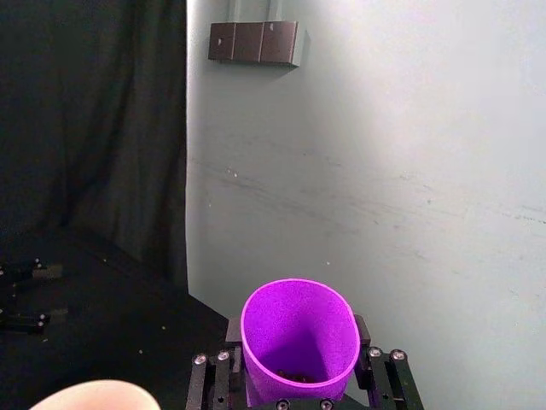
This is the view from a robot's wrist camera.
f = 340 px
Length of the straight line joining the cup near (299,337) and point (328,43)? approx. 0.707 m
What's the additional depth of point (360,230) compared with point (403,36)? approx. 0.109 m
Okay, point (328,43) versus the cup near (299,337): which one's closer to the camera? the cup near (299,337)
